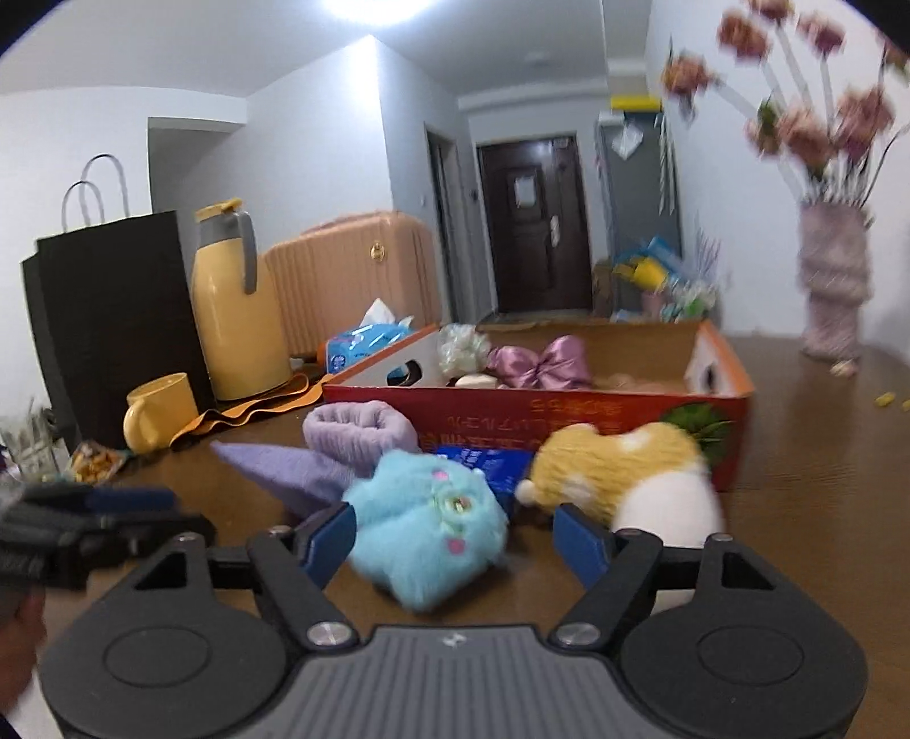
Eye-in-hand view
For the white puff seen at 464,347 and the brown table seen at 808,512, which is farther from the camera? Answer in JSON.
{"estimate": "white puff"}

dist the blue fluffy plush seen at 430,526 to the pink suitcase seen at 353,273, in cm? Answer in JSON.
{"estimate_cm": 56.1}

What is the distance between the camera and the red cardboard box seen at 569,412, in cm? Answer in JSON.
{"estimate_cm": 27.0}

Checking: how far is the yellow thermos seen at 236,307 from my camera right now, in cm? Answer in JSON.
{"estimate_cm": 56.2}

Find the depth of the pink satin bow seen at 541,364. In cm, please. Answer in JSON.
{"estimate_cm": 43.4}

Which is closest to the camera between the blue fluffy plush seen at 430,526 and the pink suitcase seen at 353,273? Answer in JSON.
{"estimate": "blue fluffy plush"}

